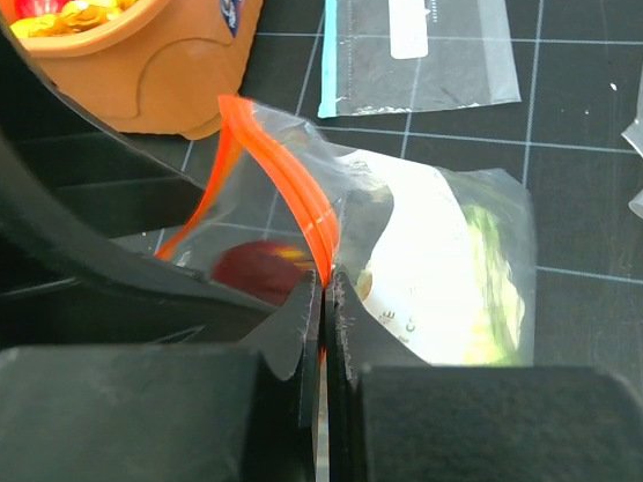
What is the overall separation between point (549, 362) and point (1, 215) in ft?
1.13

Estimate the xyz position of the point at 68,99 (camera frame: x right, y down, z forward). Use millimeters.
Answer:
(-93, -52, 167)

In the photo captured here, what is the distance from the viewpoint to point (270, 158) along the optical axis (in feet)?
0.47

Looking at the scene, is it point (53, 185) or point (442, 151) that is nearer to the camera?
point (53, 185)

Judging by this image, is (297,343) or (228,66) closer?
(297,343)

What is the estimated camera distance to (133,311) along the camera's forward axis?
0.12 meters

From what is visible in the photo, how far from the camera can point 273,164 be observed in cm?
14.0

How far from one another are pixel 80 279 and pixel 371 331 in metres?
0.06

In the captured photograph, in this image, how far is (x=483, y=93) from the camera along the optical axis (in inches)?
15.77

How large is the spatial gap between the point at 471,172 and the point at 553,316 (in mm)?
132

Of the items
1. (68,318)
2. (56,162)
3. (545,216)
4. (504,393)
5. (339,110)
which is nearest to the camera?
(504,393)

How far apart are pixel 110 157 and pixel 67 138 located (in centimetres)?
1.7

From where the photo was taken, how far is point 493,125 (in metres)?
0.39

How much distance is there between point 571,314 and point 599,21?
10.65 inches

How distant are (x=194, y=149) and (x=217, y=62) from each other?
0.320 feet

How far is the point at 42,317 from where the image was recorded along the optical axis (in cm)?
10.2

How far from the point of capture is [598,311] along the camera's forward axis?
32.9 cm

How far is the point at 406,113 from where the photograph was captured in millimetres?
413

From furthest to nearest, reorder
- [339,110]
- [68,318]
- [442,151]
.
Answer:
[339,110] > [442,151] > [68,318]

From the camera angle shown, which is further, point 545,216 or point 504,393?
point 545,216

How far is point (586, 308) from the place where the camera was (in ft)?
1.09

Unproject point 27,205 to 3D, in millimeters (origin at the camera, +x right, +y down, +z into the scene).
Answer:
(-53, -7, 83)

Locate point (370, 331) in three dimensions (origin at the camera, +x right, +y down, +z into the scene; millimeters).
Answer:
(10, 19, 96)
